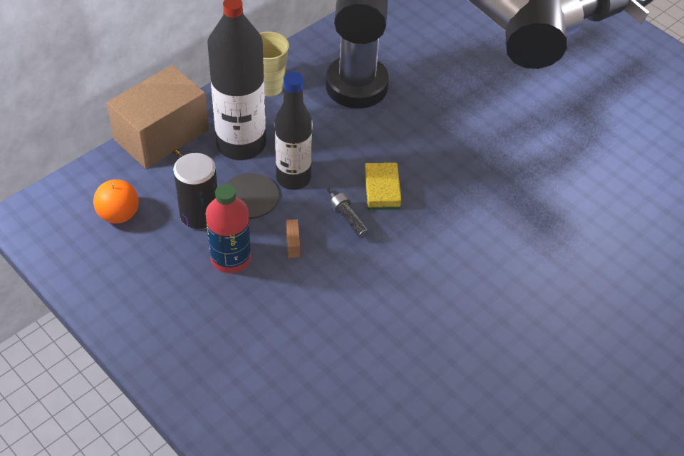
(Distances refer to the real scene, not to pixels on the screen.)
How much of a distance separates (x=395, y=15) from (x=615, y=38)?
437 mm

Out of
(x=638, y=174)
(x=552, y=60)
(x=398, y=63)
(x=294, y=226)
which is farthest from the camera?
(x=398, y=63)

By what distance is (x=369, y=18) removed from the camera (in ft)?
5.71

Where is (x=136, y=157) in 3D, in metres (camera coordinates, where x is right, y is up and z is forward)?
(-0.356, 0.123, 1.792)

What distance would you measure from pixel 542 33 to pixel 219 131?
588 mm

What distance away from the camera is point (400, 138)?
73.06 inches

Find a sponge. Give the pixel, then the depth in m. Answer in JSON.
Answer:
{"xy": [382, 186], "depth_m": 1.752}

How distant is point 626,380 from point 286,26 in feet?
4.53

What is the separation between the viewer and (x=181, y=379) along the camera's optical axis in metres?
1.53

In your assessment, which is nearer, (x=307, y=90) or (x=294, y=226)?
(x=294, y=226)

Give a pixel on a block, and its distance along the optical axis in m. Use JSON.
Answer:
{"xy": [293, 238], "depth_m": 1.669}

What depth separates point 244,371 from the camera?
1547 mm

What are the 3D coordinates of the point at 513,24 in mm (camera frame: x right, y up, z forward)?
(248, 294, 1496)

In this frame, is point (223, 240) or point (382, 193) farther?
point (382, 193)

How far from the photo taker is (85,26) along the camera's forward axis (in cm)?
211.4

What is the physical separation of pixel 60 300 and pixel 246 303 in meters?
0.29

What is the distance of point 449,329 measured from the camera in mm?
1606

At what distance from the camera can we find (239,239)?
1.60 meters

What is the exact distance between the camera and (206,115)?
182.1 centimetres
